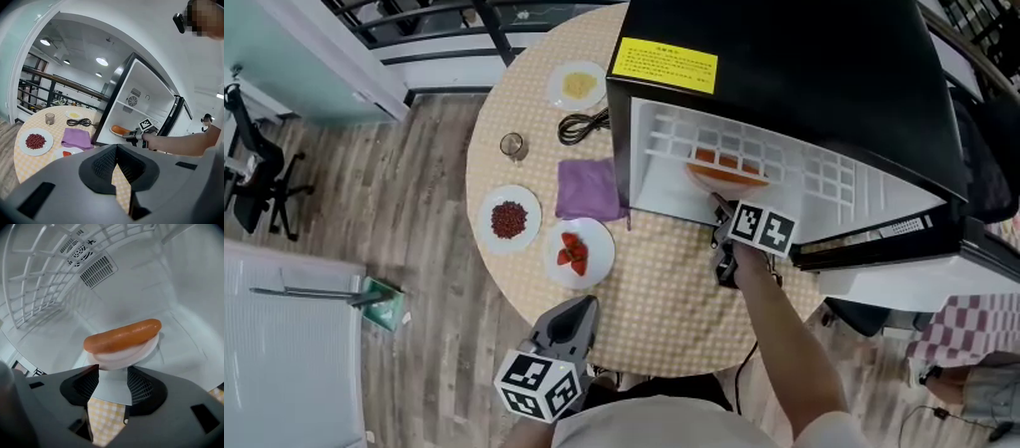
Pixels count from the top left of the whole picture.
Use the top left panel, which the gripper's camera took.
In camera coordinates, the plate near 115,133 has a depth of 41 cm.
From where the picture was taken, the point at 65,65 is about 375 cm away.
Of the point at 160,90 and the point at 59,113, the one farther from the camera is the point at 59,113.
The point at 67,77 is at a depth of 417 cm.
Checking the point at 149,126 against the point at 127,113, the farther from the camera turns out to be the point at 127,113.
